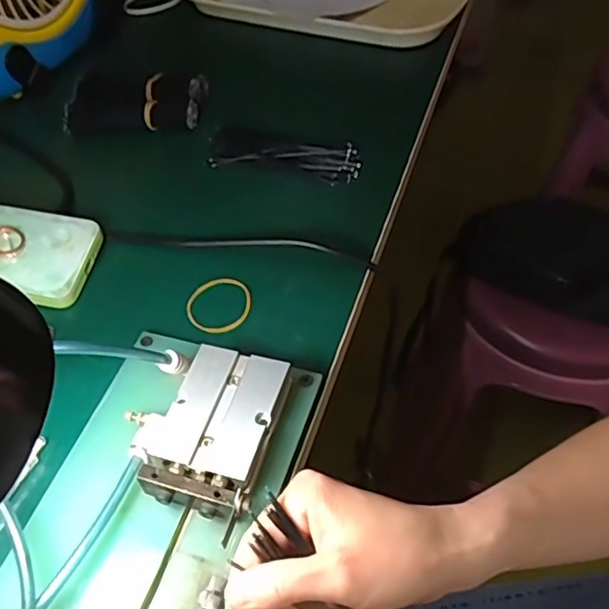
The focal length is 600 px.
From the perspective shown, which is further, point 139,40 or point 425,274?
point 425,274

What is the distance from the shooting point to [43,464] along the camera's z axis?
0.33 m

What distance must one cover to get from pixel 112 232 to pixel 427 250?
521mm

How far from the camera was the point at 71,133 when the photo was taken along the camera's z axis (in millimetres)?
535

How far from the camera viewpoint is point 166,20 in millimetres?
686

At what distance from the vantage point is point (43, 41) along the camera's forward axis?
583mm

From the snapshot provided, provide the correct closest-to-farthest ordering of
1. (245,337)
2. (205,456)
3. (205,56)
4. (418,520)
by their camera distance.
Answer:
(418,520) → (205,456) → (245,337) → (205,56)

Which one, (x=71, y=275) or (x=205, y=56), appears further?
(x=205, y=56)

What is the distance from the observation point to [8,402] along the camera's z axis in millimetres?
178

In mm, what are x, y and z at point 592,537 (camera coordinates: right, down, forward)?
(152, 124, 322)

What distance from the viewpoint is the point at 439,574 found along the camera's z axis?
25.9 cm

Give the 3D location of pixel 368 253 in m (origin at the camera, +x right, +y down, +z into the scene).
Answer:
(0.044, -0.035, 0.439)

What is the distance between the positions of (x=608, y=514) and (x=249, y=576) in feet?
0.65

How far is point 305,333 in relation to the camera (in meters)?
0.39

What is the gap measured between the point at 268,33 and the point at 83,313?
1.282ft

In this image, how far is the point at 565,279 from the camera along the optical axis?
73.9cm

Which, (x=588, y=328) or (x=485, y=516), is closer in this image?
(x=485, y=516)

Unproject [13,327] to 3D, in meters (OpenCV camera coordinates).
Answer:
(-0.093, 0.007, 0.185)

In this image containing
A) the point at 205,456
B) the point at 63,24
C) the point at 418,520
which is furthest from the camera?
the point at 63,24

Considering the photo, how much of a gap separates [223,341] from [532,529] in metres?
0.20

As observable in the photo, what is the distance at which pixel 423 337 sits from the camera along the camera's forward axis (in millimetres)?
1054

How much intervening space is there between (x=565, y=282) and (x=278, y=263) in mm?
457

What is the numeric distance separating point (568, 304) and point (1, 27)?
66.8 cm
